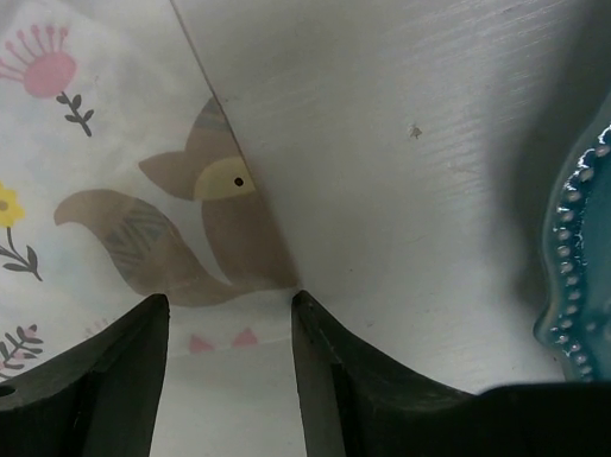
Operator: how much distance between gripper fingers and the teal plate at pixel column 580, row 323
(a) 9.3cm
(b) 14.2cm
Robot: (a) 9.3cm
